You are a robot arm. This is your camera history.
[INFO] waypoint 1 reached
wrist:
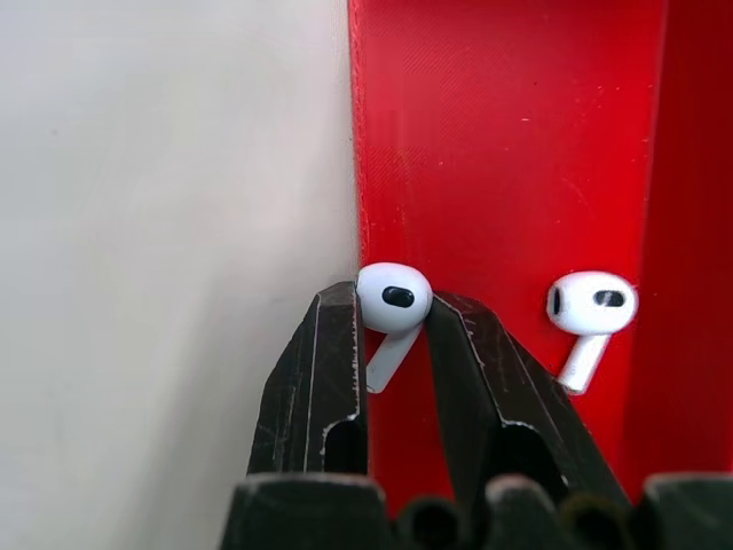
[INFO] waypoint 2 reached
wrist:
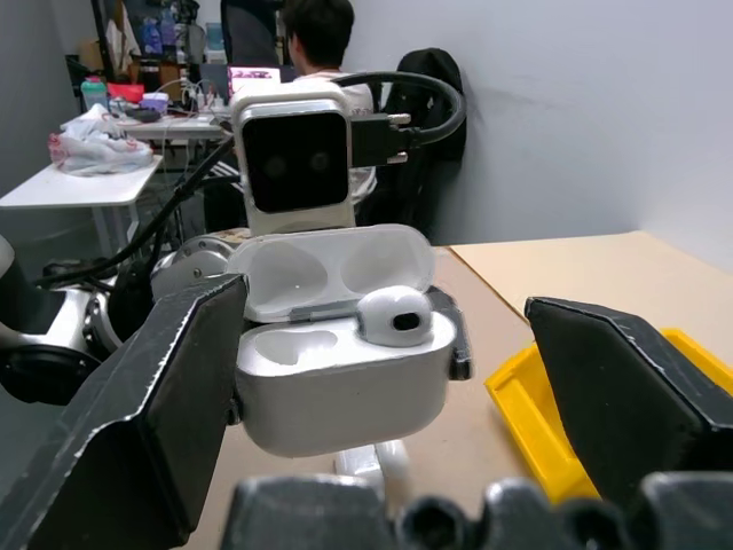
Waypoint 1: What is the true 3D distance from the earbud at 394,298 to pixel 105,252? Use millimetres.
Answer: ~65 mm
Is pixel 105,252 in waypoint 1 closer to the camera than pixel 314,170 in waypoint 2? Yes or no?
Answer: Yes
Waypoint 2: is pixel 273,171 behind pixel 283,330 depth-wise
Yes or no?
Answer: Yes
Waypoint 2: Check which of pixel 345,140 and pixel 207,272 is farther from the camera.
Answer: Pixel 207,272
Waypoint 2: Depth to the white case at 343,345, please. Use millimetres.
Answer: ~112 mm
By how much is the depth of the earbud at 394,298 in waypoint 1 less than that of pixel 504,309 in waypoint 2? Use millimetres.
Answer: 468 mm
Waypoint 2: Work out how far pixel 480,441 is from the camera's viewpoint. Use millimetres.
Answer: ~352 mm
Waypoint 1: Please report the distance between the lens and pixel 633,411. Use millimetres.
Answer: ~114 mm
